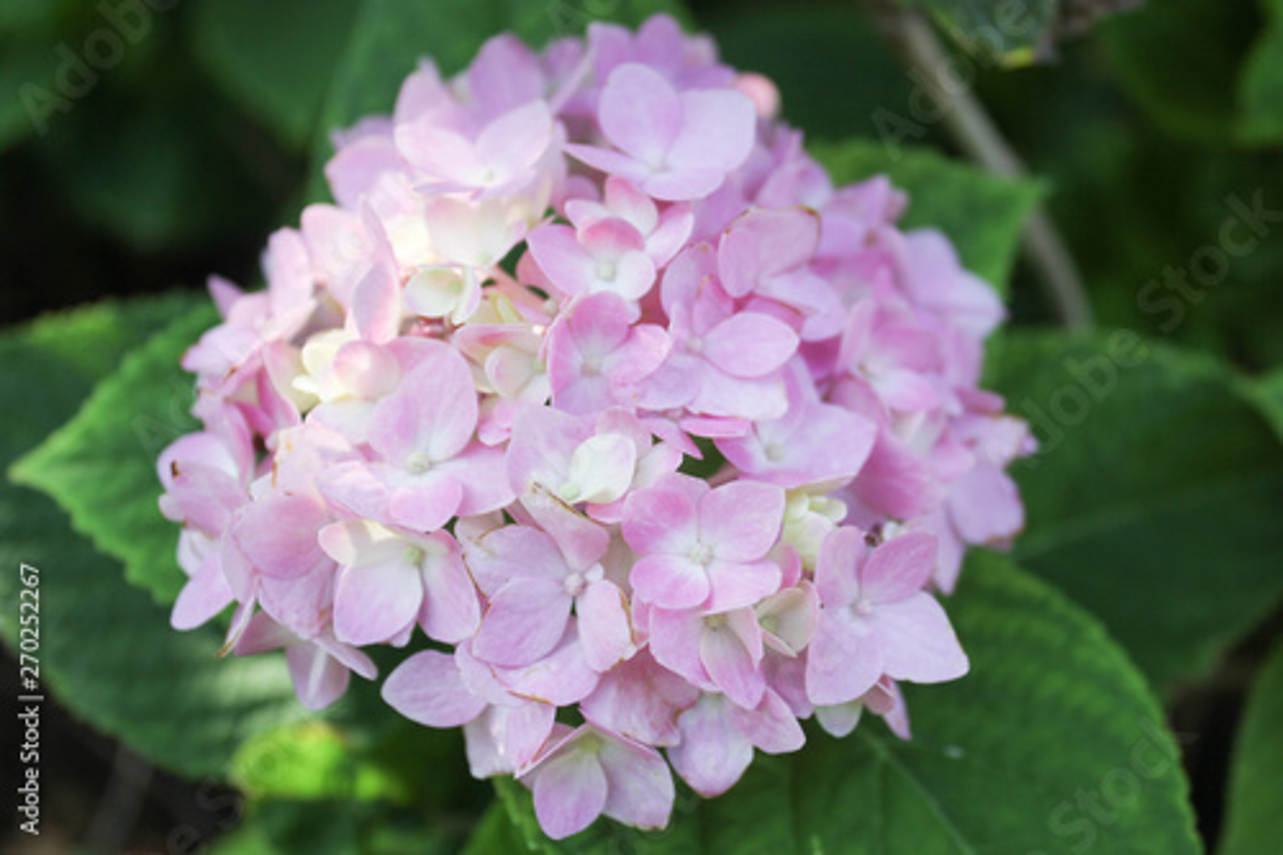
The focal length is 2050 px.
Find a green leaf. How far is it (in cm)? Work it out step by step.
Location: (958, 763)
Edges: (481, 851), (1158, 712)
Size in the image = √((1158 - 481)² + (851 - 712)²) = 691 px
Actual size ≈ 12.4 cm
Distance from the camera = focal length · actual size / size in the image = 2050 · 12.4 / 691 = 36.8 cm
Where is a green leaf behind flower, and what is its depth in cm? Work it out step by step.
Location: (127, 455)
Edges: (103, 550), (193, 299)
Size in the image = √((193 - 103)² + (550 - 299)²) = 267 px
Actual size ≈ 5.2 cm
Distance from the camera = focal length · actual size / size in the image = 2050 · 5.2 / 267 = 39.9 cm
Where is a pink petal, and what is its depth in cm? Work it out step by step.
Location: (640, 699)
Edges: (583, 699), (694, 702)
Size in the image = √((694 - 583)² + (702 - 699)²) = 111 px
Actual size ≈ 1.7 cm
Distance from the camera = focal length · actual size / size in the image = 2050 · 1.7 / 111 = 31.4 cm
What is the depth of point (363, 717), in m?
0.436
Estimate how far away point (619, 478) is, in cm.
30.9
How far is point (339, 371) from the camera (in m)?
0.323
